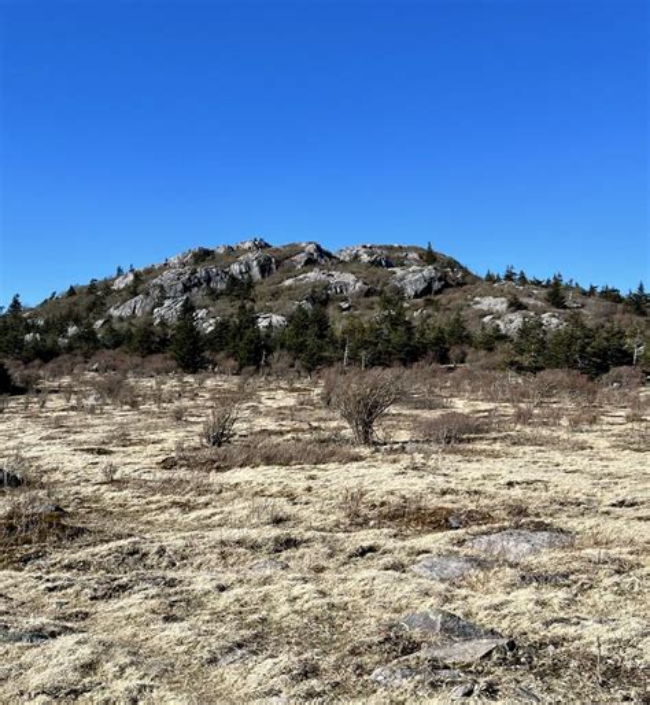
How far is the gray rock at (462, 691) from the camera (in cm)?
518.4
